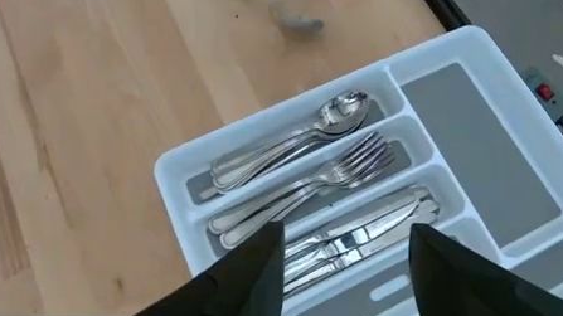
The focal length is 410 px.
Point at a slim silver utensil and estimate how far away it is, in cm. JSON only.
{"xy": [226, 220], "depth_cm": 41.6}
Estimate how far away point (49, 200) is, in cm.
42.5
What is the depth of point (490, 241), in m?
0.379
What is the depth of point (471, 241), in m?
0.389
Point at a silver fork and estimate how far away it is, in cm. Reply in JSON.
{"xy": [354, 171], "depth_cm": 42.3}
